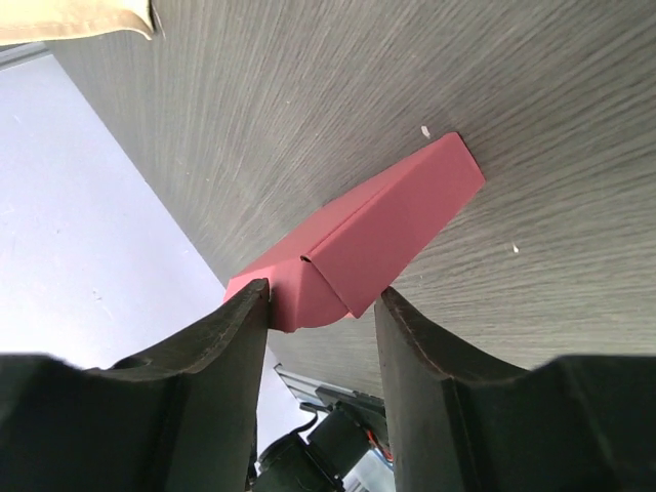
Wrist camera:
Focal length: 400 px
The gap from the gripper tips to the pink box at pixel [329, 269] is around 2.6 centimetres.
